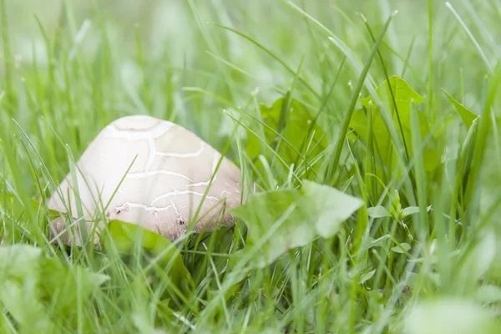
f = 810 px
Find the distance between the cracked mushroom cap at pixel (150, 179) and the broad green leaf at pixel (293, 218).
Straight line: 2.8 inches.
